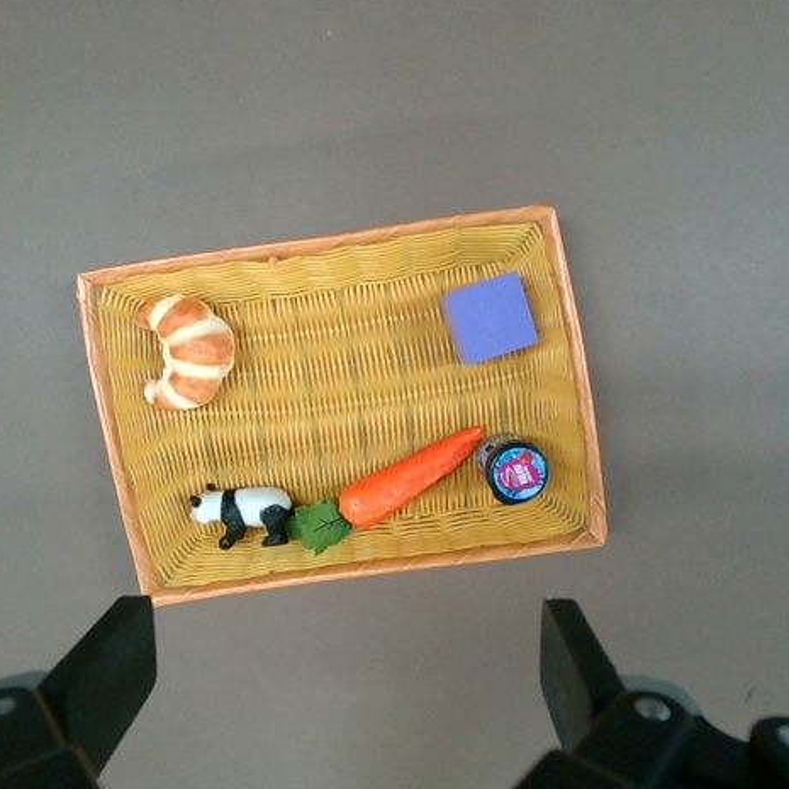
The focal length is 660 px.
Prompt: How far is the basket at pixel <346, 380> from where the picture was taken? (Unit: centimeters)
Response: Depth: 59.5 centimeters.

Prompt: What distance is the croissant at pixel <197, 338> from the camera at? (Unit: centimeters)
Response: Estimated at 54.8 centimeters.

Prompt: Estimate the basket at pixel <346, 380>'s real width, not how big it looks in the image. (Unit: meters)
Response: Best guess: 0.278 meters.

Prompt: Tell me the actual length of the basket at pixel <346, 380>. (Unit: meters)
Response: Looks like 0.398 meters.

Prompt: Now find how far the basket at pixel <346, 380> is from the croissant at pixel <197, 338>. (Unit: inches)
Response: ~5.3 inches

